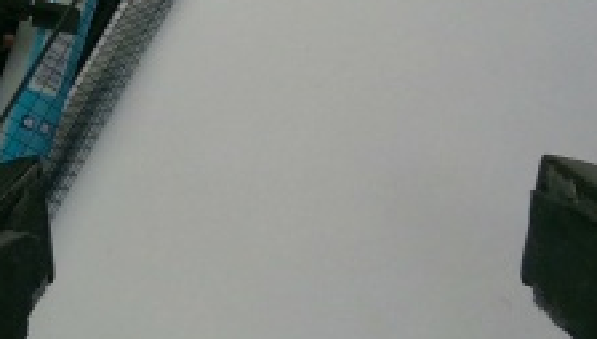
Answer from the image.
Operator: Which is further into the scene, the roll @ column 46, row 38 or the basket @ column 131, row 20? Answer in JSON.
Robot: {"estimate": "basket"}
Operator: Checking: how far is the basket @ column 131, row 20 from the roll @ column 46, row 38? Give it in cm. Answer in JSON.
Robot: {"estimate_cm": 11.1}
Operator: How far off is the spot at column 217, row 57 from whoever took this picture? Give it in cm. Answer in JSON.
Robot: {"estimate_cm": 41.0}
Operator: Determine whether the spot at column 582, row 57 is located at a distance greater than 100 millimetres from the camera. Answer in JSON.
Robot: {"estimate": true}
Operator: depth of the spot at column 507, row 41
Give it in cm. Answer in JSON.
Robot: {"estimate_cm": 24.0}
